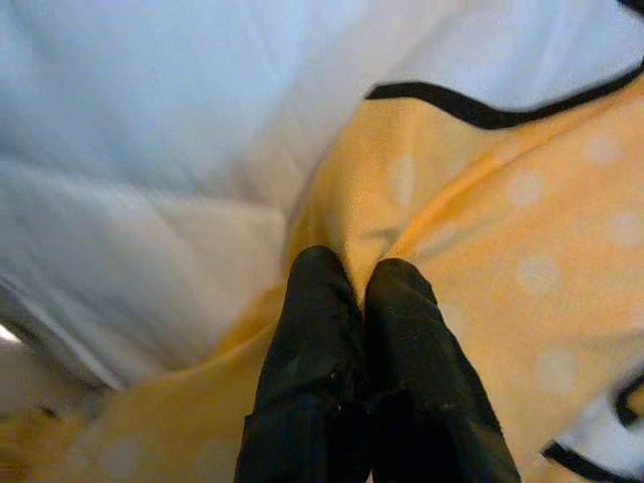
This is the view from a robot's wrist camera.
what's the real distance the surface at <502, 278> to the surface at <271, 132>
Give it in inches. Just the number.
2.8
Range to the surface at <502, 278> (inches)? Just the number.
4.0
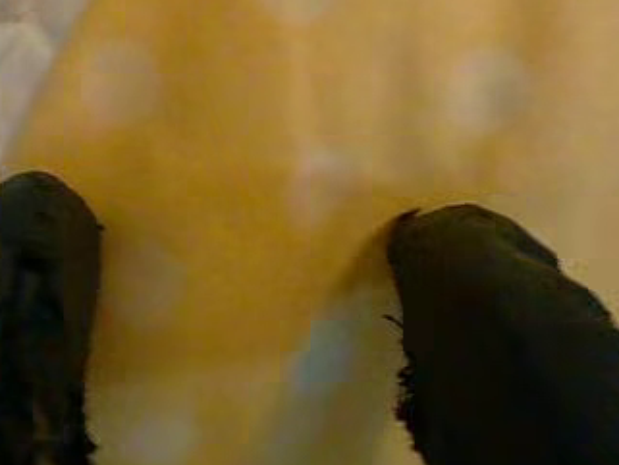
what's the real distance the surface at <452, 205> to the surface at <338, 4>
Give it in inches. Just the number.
1.2
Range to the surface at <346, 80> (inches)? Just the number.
3.9
